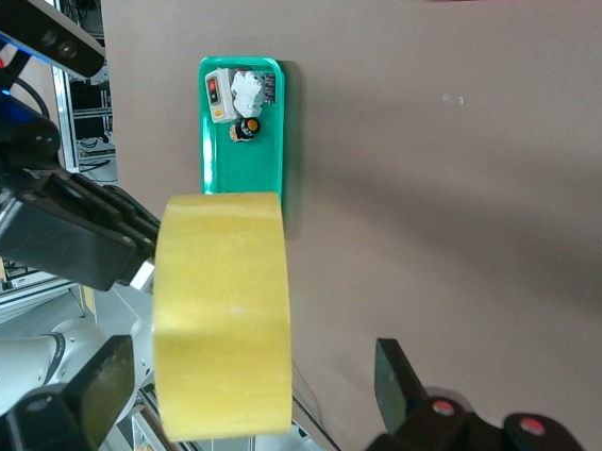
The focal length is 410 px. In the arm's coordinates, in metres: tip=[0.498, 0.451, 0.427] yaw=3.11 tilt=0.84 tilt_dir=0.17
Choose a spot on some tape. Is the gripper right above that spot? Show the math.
Tape: at (226, 313)
Spot straight below the gripper: (258, 347)
Error right in the image: about -0.002 m
Error up in the image: about 0.020 m
Image right, in the arm's axes = (cos(yaw), sin(yaw)) = (cos(3.11), sin(3.11)) = (-1.000, 0.032)
Image up, in the arm's axes = (-sin(yaw), cos(yaw)) = (-0.032, -1.000)
Move = error right * image right + error up * image up = -0.002 * (-1.000, 0.032) + 0.020 * (-0.032, -1.000) = (0.001, -0.020) m
Goal = tip + move = (0.498, 0.451) + (0.001, -0.020) = (0.499, 0.431) m
Distance to move = sqrt(0.001^2 + (-0.020)^2) = 0.02002 m
Lined up (within 0.02 m)? 0.02002 >= 0.02, so no
